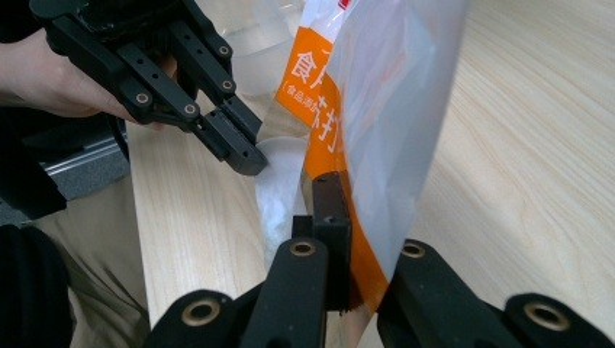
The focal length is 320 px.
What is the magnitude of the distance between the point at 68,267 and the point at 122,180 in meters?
0.107

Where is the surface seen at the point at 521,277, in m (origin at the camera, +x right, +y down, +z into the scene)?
(0.126, 0.061, 0.185)

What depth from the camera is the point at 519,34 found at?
1.018ft

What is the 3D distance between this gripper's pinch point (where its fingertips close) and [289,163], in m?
0.060

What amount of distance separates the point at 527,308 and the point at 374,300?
2.8 centimetres

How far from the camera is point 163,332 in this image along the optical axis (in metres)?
0.051

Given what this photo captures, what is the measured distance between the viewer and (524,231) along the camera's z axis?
200 mm

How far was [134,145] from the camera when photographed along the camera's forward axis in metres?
0.285

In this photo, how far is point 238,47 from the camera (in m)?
0.351

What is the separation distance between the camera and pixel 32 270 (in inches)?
11.27

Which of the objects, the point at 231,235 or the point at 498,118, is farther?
the point at 498,118

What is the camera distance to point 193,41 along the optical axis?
0.588ft

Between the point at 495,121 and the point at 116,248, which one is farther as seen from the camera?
the point at 116,248

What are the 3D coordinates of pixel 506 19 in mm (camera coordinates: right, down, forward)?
(209, -162, 327)

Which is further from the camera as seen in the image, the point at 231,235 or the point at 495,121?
the point at 495,121

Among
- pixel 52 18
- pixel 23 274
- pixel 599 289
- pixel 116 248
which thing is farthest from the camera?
pixel 116 248

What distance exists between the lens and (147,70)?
16.2 cm

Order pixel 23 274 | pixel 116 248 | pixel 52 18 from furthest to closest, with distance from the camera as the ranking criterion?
pixel 116 248 > pixel 23 274 > pixel 52 18

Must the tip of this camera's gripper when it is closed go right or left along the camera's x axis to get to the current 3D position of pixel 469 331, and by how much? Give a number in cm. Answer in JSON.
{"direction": "right", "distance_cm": 1.6}

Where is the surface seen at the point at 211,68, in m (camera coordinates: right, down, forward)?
(-0.055, -0.060, 0.179)

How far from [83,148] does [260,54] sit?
122.5cm

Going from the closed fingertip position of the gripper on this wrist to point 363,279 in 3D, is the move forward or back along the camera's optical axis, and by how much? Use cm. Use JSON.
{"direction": "back", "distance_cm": 3.8}

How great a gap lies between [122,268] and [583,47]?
49.5 cm

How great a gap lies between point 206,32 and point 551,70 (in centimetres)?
29.1

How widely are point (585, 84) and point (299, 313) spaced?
0.331 m

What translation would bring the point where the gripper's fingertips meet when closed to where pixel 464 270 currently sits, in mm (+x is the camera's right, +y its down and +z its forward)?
(87, 52, 78)

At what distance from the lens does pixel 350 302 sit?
81 millimetres
